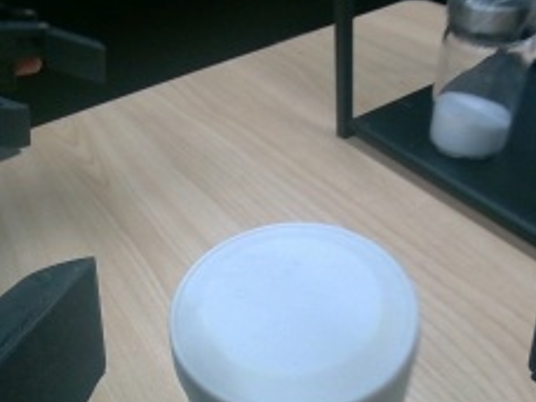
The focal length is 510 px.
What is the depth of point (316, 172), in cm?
42.1
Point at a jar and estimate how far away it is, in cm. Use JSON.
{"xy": [494, 5], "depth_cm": 31.8}
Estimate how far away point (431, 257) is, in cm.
33.5
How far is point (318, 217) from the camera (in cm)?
37.7
